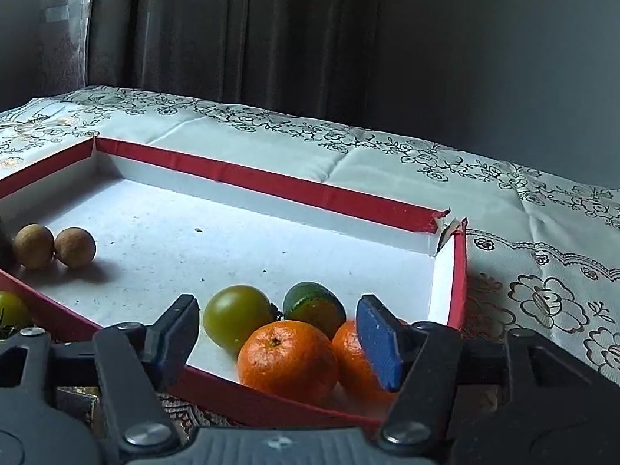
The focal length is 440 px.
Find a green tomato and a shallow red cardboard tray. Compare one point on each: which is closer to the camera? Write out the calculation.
Green tomato: pixel (238, 310), depth ≈ 20.3 cm
Shallow red cardboard tray: pixel (218, 395), depth ≈ 16.3 cm
Depths: 16.3 < 20.3
Answer: shallow red cardboard tray
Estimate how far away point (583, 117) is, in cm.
85.6
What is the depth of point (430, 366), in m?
0.075
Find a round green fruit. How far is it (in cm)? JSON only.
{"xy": [310, 302], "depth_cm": 21.6}
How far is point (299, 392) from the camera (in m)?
0.164
